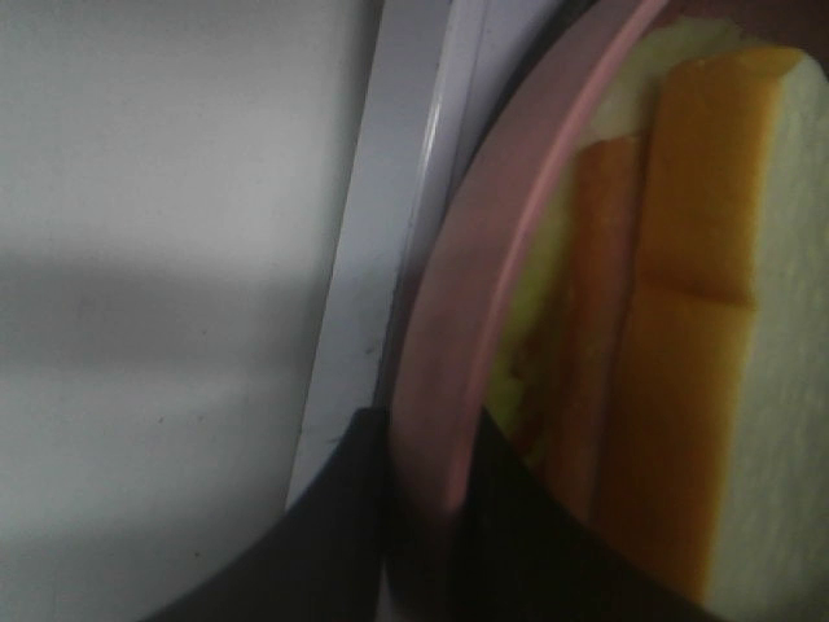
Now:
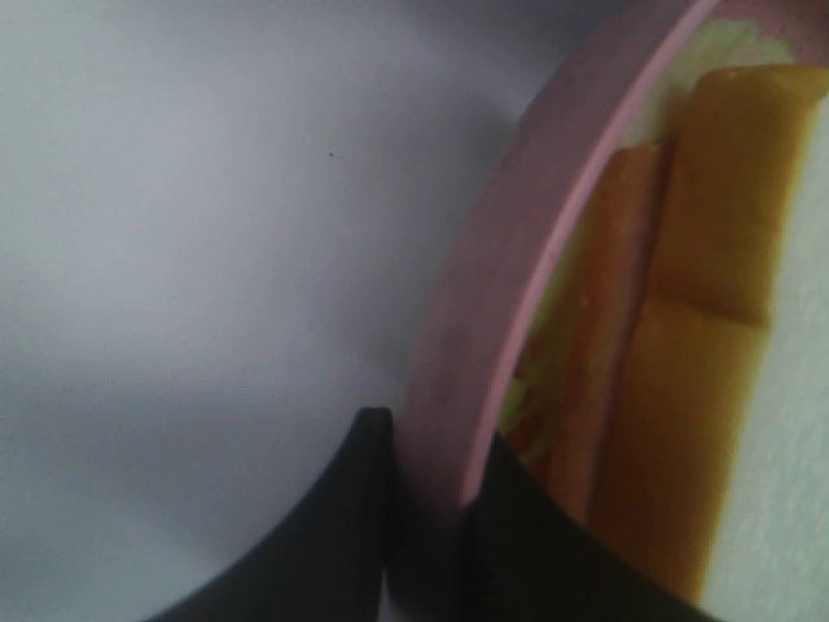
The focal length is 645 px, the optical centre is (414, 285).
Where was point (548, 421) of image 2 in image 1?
moved
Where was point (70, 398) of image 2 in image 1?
out of view
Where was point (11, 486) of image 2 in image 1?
out of view
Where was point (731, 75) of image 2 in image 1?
moved
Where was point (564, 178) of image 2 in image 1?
moved
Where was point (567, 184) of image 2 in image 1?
moved
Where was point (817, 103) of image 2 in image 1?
moved
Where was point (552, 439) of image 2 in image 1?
moved
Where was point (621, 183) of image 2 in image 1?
moved
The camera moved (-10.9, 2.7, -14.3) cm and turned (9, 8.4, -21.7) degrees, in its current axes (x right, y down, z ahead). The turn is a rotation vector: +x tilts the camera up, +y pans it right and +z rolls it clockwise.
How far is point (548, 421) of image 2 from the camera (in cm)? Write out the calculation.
Match in image 1: it moved, so can't triangulate
Estimated depth ≈ 12.0 cm
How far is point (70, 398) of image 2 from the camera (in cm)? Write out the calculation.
Match in image 1: out of view, so can't triangulate
Estimated depth ≈ 20.3 cm
